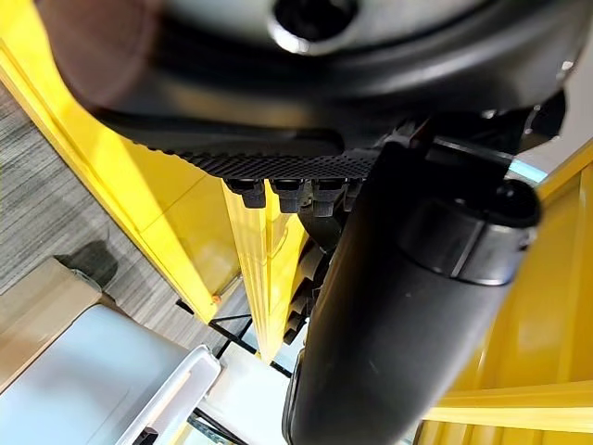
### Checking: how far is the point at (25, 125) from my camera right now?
~53cm

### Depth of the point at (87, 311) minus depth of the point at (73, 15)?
~59cm

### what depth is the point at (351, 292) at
~6cm

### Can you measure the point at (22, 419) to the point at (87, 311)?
~21cm

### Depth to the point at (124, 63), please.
~4cm

